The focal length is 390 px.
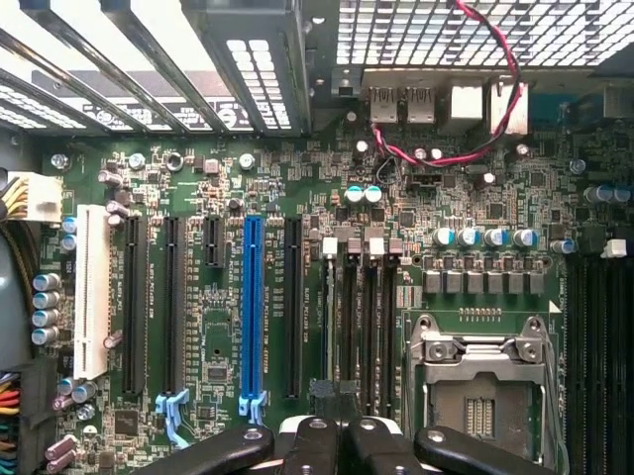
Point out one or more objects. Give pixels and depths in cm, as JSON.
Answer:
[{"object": "empty processor socket", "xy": [480, 391], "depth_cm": 19.8}]

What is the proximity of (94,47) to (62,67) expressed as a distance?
2.5cm

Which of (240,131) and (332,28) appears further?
(240,131)

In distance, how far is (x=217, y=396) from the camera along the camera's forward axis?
0.204 m

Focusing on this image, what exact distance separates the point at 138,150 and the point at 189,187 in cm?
3.5

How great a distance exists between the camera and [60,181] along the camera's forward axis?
0.680 ft

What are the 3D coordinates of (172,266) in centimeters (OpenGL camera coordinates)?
(-7.4, -1.3, -20.0)

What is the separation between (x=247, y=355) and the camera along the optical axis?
196 mm

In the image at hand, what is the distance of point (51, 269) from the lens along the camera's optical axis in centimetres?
20.7

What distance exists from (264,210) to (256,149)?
0.032 m

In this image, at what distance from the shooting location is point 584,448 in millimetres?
196

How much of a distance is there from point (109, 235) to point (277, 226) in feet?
0.292

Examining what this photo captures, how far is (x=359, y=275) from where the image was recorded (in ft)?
0.661

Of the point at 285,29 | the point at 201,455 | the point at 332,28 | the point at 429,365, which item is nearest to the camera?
the point at 201,455

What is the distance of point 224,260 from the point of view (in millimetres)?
205

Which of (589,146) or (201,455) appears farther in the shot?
(589,146)

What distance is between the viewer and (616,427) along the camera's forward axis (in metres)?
0.196

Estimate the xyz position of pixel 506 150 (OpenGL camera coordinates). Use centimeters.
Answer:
(10.0, 4.8, -20.3)
